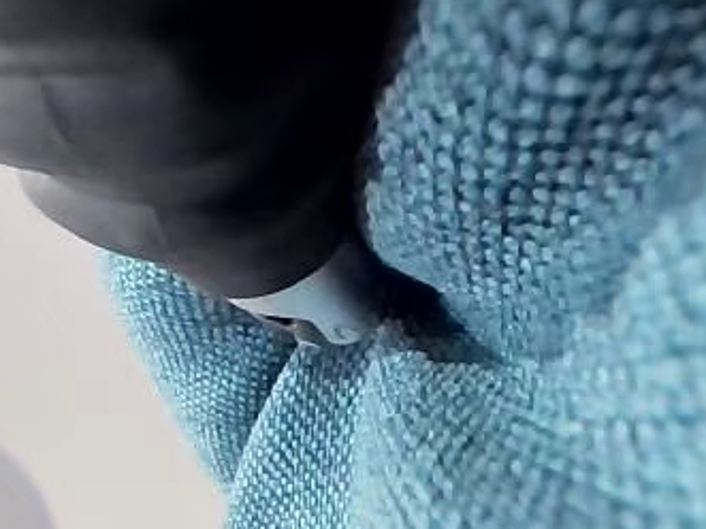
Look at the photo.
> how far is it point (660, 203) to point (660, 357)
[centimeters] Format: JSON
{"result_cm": 1.3}
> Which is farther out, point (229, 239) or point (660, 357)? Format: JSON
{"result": "point (229, 239)"}
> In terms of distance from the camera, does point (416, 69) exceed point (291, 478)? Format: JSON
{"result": false}
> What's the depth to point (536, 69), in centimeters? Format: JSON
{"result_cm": 5.2}
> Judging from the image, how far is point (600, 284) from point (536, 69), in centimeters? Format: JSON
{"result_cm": 2.3}
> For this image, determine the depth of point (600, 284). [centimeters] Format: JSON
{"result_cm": 6.3}
